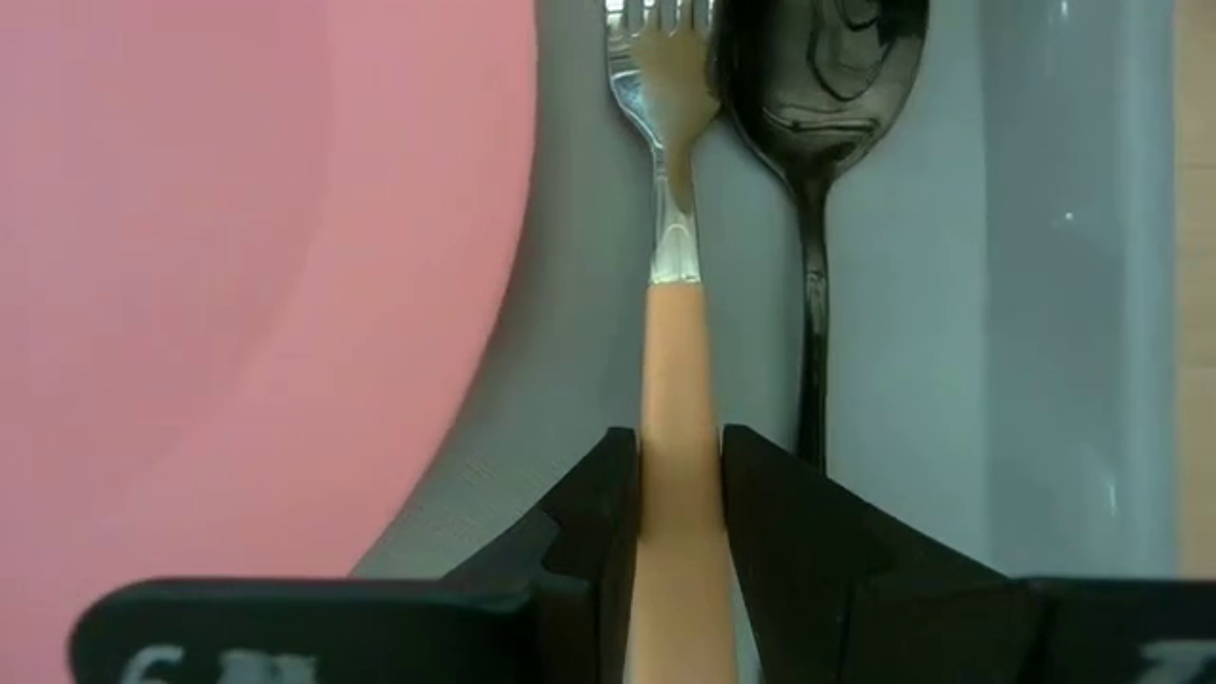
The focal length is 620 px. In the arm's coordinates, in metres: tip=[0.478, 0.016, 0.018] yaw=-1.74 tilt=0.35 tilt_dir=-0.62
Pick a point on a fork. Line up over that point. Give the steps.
Fork: pixel (681, 627)
Going straight down, the gripper lands at: (670, 455)
Error right in the picture ≈ -0.002 m
Error up in the picture ≈ -0.025 m
Picture right, in the arm's axes = (cos(yaw), sin(yaw)) = (cos(-1.74), sin(-1.74)) = (-0.168, -0.986)
Picture up, in the arm's axes = (-sin(yaw), cos(yaw)) = (0.986, -0.168)
Move = error right × picture right + error up × picture up = -0.002 × (-0.168, -0.986) + (-0.025) × (0.986, -0.168) = (-0.024, 0.006) m
New position = tip + move = (0.478, 0.016) + (-0.024, 0.006) = (0.454, 0.022) m
Length of the move = √((-0.024)² + 0.006²) = 0.025 m
Lined up before moving (within 0.02 m)? 0.025 ≥ 0.02, so no
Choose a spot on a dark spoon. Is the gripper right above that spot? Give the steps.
Dark spoon: pixel (817, 57)
Going straight down, the gripper lands at: (670, 455)
Error right in the picture ≈ 0.028 m
Error up in the picture ≈ 0.072 m
Picture right, in the arm's axes = (cos(yaw), sin(yaw)) = (cos(-1.74), sin(-1.74)) = (-0.168, -0.986)
Picture up, in the arm's axes = (-sin(yaw), cos(yaw)) = (0.986, -0.168)
Move = error right × picture right + error up × picture up = 0.028 × (-0.168, -0.986) + 0.072 × (0.986, -0.168) = (0.066, -0.040) m
New position = tip + move = (0.478, 0.016) + (0.066, -0.040) = (0.544, -0.024) m
Length of the move = √(0.066² + (-0.040)²) = 0.077 m
Lined up (within 0.02 m)? 0.077 ≥ 0.02, so no
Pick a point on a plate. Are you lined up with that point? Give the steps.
Plate: pixel (268, 151)
Going straight down, the gripper lands at: (670, 455)
Error right in the picture ≈ -0.072 m
Error up in the picture ≈ 0.055 m
Picture right, in the arm's axes = (cos(yaw), sin(yaw)) = (cos(-1.74), sin(-1.74)) = (-0.168, -0.986)
Picture up, in the arm's axes = (-sin(yaw), cos(yaw)) = (0.986, -0.168)
Move = error right × picture right + error up × picture up = -0.072 × (-0.168, -0.986) + 0.055 × (0.986, -0.168) = (0.066, 0.062) m
New position = tip + move = (0.478, 0.016) + (0.066, 0.062) = (0.544, 0.078) m
Length of the move = √(0.066² + 0.062²) = 0.091 m
Lined up (within 0.02 m)? 0.091 ≥ 0.02, so no
